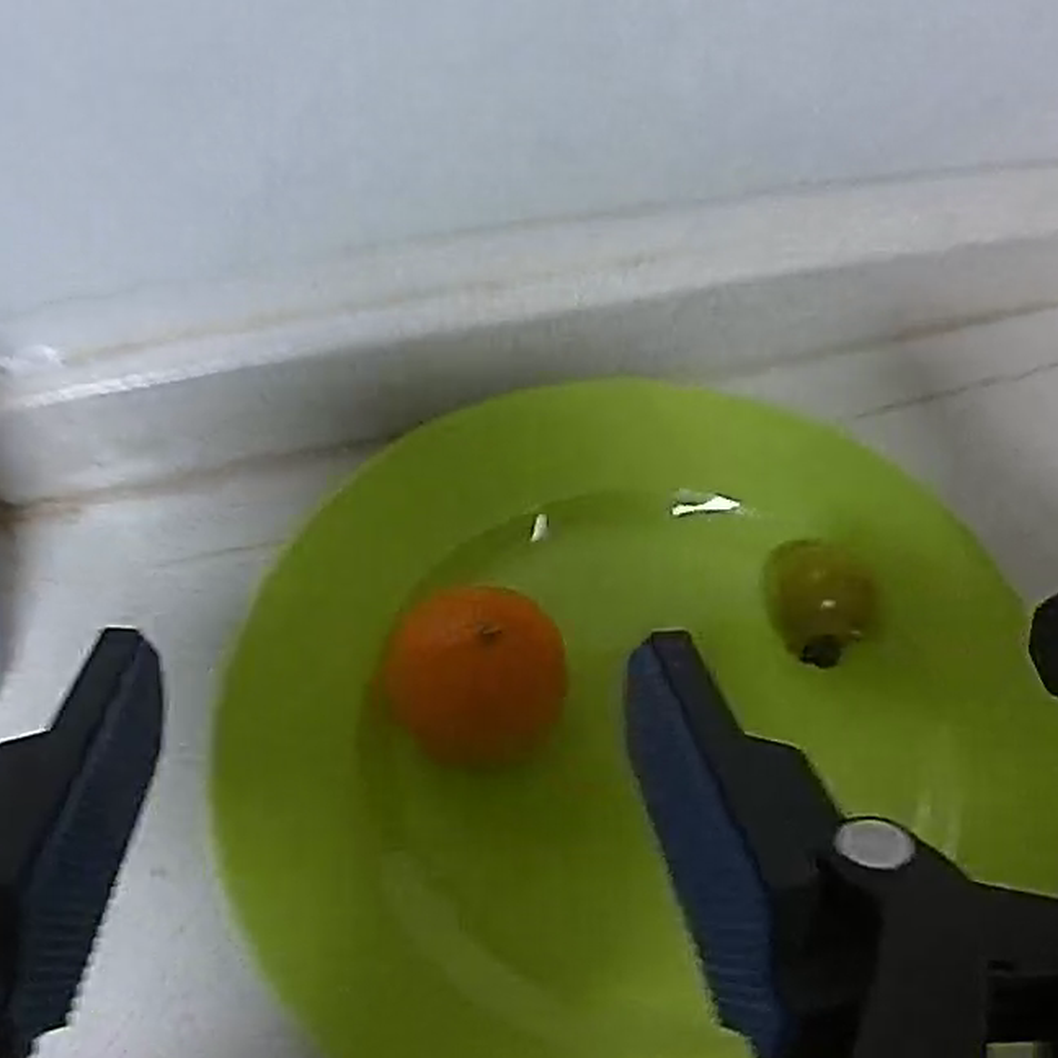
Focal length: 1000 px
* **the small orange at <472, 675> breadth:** 4.2 cm
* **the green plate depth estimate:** 20.0 cm
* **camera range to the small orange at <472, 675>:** 21.6 cm
